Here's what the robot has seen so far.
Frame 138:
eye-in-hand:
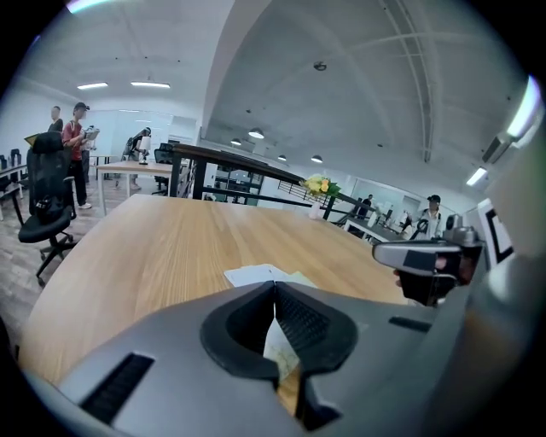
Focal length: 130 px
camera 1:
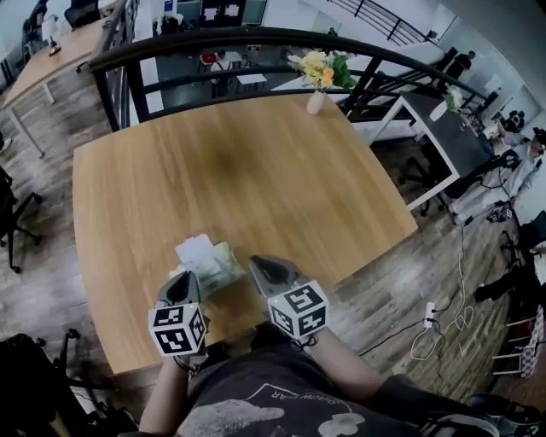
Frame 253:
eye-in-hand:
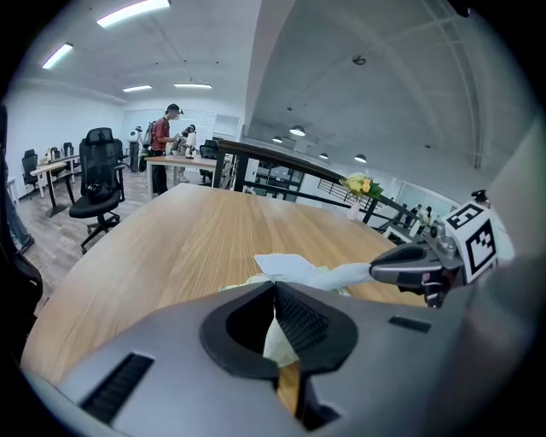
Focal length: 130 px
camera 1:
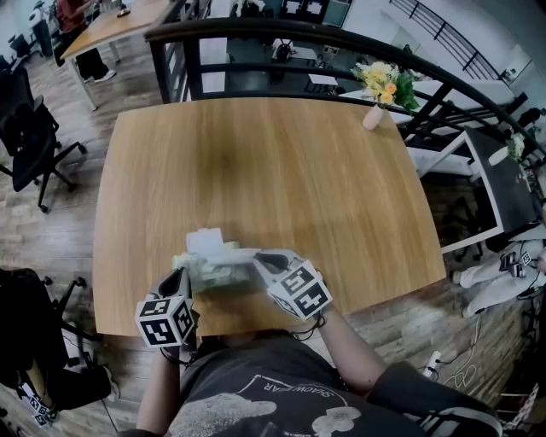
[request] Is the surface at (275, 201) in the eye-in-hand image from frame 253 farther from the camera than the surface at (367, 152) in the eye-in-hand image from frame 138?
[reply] No.
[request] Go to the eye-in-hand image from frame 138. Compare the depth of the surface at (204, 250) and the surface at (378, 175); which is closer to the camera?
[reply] The surface at (204, 250).
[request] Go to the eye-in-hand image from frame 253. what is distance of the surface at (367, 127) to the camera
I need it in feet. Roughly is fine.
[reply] 10 feet.
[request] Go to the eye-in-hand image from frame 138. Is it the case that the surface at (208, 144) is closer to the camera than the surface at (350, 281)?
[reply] No.
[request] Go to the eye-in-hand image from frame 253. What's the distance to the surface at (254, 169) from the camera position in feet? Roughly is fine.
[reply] 21 feet.
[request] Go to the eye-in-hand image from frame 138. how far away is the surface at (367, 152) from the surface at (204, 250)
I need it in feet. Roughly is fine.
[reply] 19 feet.
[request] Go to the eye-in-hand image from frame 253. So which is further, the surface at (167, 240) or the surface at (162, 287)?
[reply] The surface at (167, 240).
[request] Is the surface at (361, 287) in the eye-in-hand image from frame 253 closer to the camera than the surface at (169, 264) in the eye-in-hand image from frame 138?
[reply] No.
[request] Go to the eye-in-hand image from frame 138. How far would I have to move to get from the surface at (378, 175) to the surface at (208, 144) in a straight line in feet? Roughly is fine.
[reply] 24 feet.
